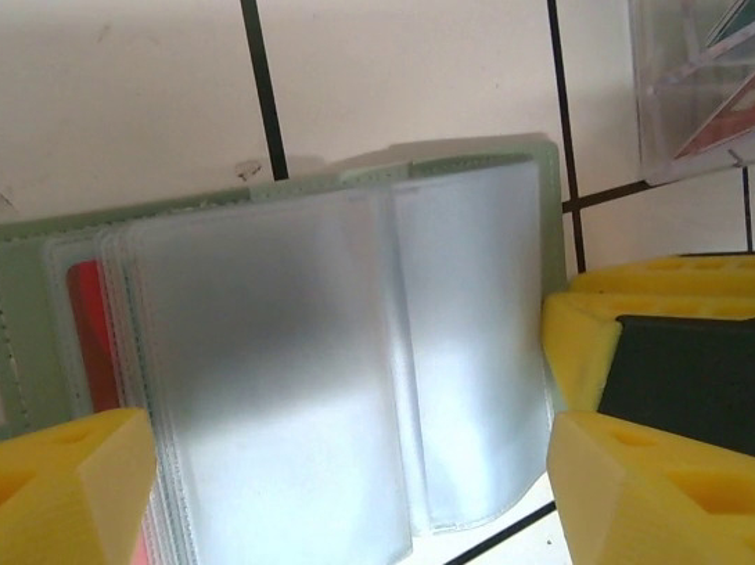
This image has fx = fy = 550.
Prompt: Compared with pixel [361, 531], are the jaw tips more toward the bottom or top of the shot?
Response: top

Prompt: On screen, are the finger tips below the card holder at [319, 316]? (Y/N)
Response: Y

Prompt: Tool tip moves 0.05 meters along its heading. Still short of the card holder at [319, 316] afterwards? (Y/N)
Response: N

